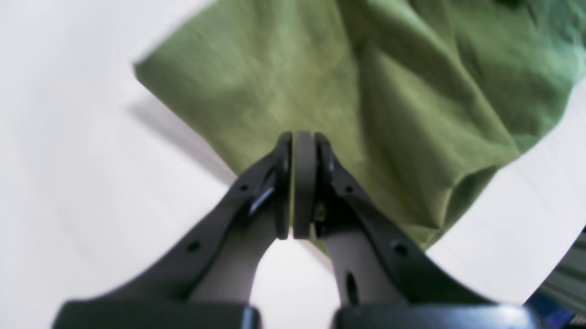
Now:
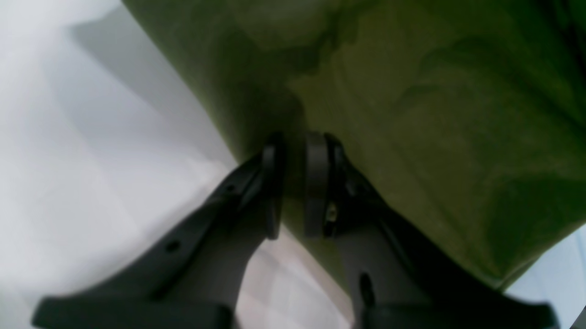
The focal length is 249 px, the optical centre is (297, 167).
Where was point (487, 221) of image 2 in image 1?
[422, 190]
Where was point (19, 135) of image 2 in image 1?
[115, 184]
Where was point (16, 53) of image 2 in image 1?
[105, 137]
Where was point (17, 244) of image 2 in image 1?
[124, 247]
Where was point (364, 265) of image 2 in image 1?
on the gripper
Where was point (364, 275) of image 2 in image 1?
on the gripper
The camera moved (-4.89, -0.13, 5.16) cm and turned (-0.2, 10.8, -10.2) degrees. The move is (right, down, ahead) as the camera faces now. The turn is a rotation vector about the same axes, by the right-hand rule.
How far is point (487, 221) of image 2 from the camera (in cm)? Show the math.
Match in image 1: (422, 190)
Lens distortion: small
Without the rotation = (422, 190) rotated by (0.2, -10.8, 10.2) degrees = (363, 204)
Disparity in x = 363 - 487 = -124 px
Pixels from centre = 363 - 297 = 66 px
Depth = (focal length * move right - pixels from centre * move ahead) / disparity = (249 * (-4.89) - 66 * 5.16) / (-124) = (-1217.61 - 340.56) / (-124) = -1558.17 / (-124) = 12.6 cm
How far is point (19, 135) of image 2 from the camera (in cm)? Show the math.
Match in image 1: (115, 184)
Lens distortion: too large to triangulate
Depth by eye: about 10.9 cm
